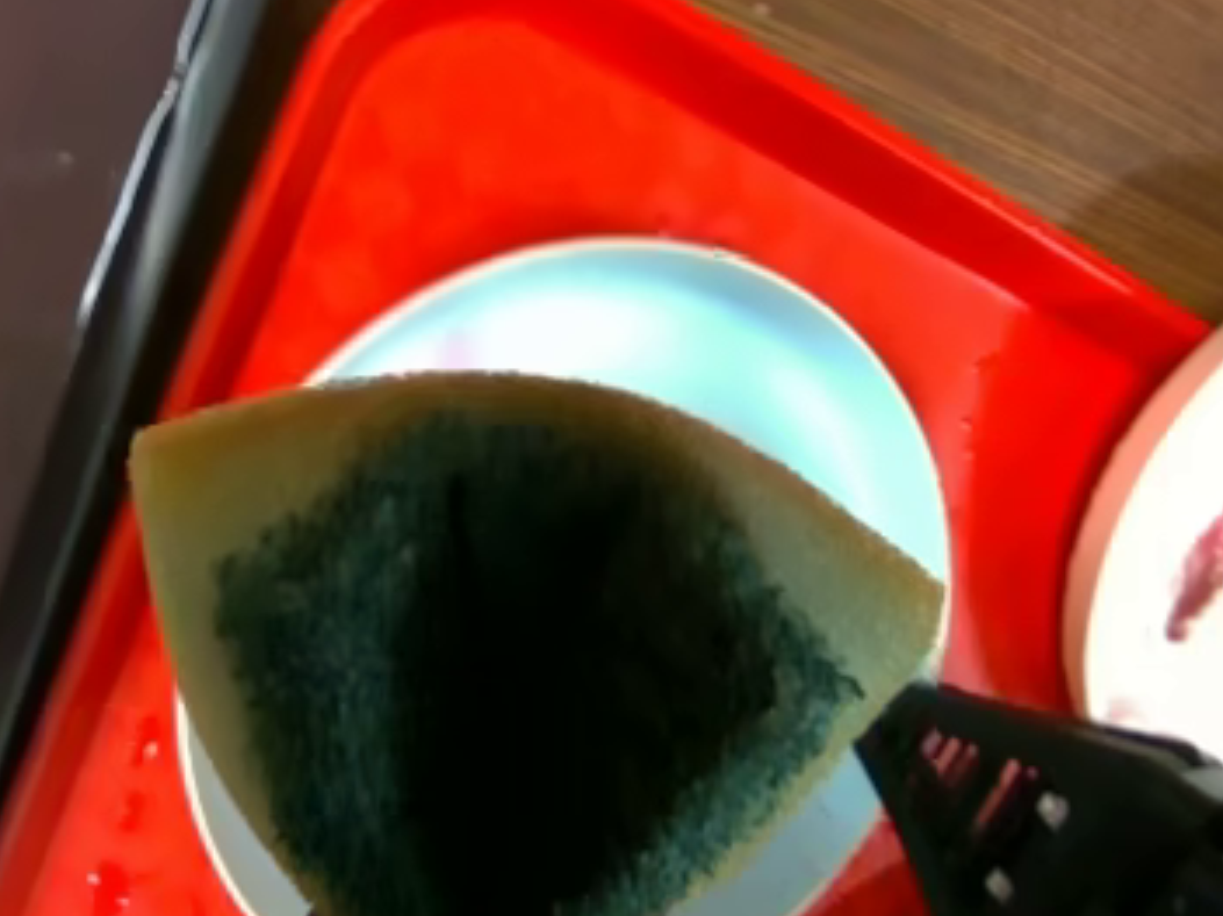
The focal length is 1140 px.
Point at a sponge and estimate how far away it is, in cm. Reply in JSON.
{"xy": [541, 632], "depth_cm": 7.4}
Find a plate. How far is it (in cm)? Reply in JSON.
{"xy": [656, 318], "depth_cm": 25.4}
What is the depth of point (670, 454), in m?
0.078
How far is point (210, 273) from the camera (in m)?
0.220
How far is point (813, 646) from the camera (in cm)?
7.3
